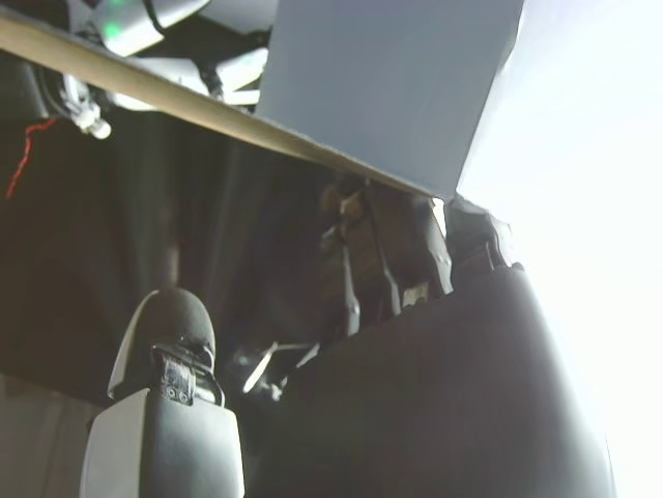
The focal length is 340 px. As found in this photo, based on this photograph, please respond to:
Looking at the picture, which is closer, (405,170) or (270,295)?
(405,170)

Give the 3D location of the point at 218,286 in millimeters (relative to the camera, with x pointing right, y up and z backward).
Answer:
(-318, -52, -795)

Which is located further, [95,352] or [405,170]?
[95,352]

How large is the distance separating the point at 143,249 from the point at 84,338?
25.4cm

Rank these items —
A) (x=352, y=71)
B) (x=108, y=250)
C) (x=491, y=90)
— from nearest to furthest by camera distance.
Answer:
(x=491, y=90)
(x=352, y=71)
(x=108, y=250)

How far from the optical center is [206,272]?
790 mm

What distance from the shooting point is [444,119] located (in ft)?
0.335

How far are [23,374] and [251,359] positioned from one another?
733 millimetres

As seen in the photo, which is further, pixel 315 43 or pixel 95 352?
pixel 95 352

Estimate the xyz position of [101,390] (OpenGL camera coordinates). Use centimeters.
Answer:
(-60.3, -30.0, -80.3)

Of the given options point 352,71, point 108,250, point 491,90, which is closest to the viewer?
point 491,90

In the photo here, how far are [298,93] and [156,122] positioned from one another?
27.87 inches

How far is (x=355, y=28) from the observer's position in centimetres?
14.3

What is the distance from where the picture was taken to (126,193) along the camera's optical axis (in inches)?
29.42

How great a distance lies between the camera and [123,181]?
742 mm

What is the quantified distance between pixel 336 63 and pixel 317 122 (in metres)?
0.027

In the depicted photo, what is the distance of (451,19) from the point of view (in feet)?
0.337

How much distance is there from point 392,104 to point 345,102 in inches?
1.24

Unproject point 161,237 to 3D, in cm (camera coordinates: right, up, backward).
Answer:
(-43.7, 6.2, -77.2)

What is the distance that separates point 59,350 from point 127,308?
0.618 ft

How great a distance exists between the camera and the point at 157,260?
2.554 feet

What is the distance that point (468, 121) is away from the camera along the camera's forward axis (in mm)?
96

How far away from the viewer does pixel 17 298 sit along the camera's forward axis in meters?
0.747
